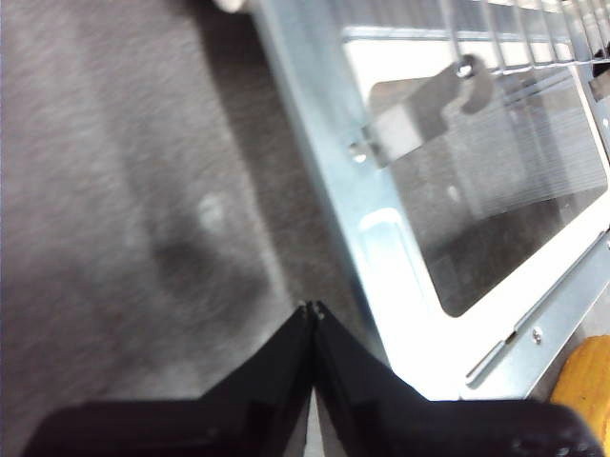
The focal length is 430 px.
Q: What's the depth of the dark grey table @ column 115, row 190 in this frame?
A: 0.139 m.
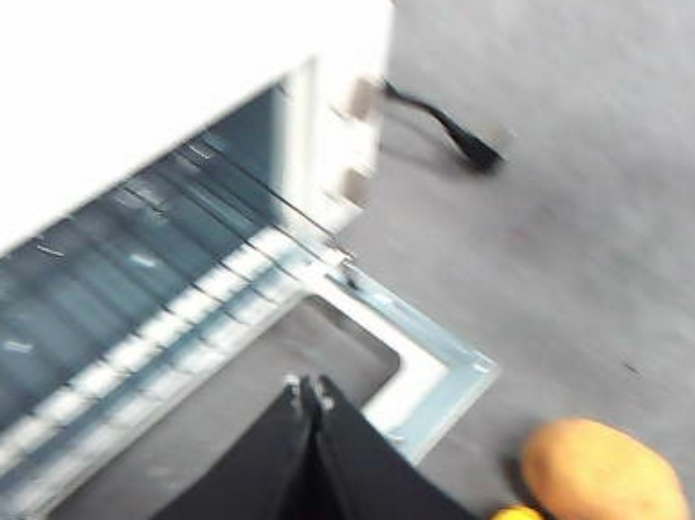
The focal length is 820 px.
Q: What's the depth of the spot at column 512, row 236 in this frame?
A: 0.657 m.
